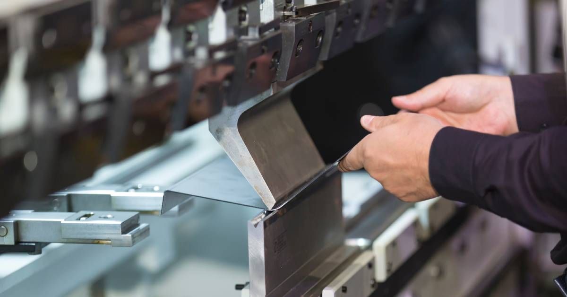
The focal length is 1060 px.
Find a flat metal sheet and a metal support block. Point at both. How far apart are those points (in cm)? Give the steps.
Flat metal sheet: at (227, 186), depth ≈ 125.4 cm
Metal support block: at (269, 145), depth ≈ 127.1 cm
Difference across the image ≈ 6.8 cm
Depth difference = 127.1 − 125.4 = 1.7 cm
Total distance = √(difference across the image² + depth difference²) = √(6.8² + 1.7²) = 7.0 cm
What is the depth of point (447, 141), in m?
1.257
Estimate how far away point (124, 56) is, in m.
1.080
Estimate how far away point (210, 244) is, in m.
1.554
